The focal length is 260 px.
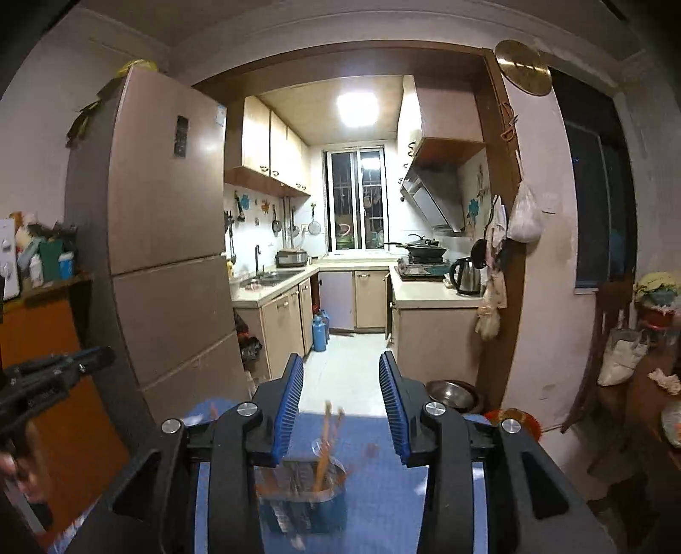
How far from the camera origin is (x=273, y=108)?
1876mm

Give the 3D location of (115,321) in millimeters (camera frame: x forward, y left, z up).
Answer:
(553, 657, -89)

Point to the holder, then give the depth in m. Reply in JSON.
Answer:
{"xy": [307, 499], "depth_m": 0.239}

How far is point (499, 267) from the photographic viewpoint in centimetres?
108.6

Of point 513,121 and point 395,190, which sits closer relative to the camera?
point 513,121

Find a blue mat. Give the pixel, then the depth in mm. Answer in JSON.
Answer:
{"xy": [383, 490], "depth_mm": 363}

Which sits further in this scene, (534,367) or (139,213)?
(534,367)

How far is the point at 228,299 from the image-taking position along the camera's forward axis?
1.08 meters

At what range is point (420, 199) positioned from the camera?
2273 millimetres

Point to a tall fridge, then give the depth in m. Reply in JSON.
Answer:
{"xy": [170, 256], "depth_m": 0.741}

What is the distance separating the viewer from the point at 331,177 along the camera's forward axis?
10.470ft

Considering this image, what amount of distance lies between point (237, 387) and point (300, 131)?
8.617 feet

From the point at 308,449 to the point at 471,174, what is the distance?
1774 millimetres

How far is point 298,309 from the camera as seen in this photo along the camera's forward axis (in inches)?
87.32

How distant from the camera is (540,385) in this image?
1.05m

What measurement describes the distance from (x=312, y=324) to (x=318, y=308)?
354 millimetres

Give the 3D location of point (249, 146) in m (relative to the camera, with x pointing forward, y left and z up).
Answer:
(1.580, 0.639, 1.020)

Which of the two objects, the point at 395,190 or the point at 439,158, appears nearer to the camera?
the point at 439,158

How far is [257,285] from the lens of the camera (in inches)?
77.10

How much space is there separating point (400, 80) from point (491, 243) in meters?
1.44
